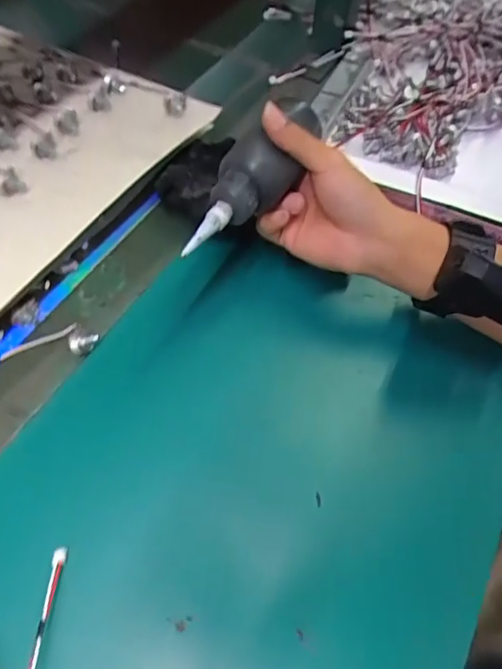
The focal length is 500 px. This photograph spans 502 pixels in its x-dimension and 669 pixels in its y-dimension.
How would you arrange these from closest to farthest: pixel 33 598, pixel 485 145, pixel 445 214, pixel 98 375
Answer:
pixel 33 598 < pixel 98 375 < pixel 445 214 < pixel 485 145

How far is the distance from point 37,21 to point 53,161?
464mm

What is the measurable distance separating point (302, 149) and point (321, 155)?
0.01 m

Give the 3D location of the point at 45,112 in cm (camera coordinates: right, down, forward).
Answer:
(-18.3, -19.9, 44.9)

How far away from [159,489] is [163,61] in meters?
0.60

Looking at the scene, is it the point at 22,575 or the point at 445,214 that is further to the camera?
the point at 445,214

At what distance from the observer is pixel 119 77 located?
1.623ft

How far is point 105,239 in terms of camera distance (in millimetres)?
441

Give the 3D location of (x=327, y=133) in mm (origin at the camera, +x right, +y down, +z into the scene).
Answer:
(76, -200, 499)

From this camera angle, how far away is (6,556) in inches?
12.15

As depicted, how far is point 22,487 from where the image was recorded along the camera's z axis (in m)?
0.33

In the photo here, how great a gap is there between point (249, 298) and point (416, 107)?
264mm

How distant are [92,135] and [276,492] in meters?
0.35

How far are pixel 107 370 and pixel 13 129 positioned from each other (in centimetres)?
23.7

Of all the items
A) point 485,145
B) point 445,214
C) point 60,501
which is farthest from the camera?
point 485,145

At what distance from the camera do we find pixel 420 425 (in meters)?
0.40

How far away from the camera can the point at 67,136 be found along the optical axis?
17.26 inches

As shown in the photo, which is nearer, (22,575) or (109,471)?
(22,575)

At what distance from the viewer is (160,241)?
0.44m

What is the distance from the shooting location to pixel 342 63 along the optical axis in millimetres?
554

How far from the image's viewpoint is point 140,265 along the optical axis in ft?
1.38

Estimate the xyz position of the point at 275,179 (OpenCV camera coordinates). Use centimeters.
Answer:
(1.6, -10.4, 33.6)

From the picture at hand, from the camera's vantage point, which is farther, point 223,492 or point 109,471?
point 223,492
